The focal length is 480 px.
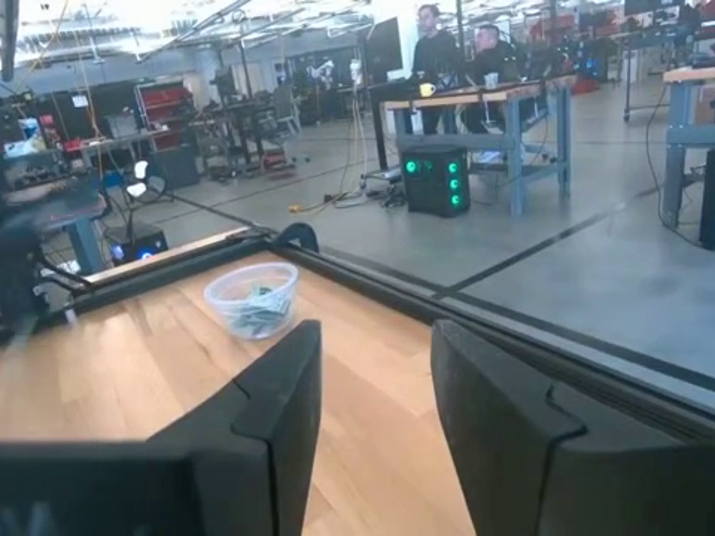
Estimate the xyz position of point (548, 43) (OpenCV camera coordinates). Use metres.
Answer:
(1.361, -1.599, 3.484)

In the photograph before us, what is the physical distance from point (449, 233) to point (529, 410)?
3.167m

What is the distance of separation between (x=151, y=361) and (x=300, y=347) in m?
0.478

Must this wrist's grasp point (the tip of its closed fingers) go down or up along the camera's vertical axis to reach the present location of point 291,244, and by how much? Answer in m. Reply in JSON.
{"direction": "up", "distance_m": 0.055}

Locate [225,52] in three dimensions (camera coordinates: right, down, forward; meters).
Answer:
(-1.274, -2.078, 4.592)

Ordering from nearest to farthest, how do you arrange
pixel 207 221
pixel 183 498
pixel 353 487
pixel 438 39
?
pixel 183 498 → pixel 353 487 → pixel 438 39 → pixel 207 221

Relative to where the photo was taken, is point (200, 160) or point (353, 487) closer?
point (353, 487)

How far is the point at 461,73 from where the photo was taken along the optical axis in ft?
11.138

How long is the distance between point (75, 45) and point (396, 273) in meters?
3.730

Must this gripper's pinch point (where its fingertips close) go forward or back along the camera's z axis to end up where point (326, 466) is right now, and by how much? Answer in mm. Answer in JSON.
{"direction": "forward", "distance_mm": 223}

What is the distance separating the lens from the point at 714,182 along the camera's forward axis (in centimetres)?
237.1

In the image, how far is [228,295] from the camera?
558 millimetres

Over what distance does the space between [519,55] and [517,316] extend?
214.9cm

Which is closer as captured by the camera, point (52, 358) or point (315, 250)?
point (52, 358)

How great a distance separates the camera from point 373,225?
354.2 cm

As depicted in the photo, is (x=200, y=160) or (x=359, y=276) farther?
(x=200, y=160)

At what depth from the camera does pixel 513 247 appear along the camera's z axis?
278.3 centimetres

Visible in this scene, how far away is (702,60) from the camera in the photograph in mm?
2601

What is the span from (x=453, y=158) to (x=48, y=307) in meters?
2.982

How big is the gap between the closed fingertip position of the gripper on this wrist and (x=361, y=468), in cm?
24.7

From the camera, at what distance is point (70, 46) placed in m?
4.177

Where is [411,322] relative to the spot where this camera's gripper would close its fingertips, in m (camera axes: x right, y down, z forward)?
(0.050, 0.039, 0.399)

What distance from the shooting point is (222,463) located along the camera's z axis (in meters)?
0.045

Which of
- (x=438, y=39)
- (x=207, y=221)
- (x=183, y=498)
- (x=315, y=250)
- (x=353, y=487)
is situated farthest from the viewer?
(x=207, y=221)

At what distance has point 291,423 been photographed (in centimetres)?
7.1

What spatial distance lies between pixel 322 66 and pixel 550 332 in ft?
12.190

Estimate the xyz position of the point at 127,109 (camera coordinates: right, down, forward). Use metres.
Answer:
(-2.171, -1.496, 4.446)
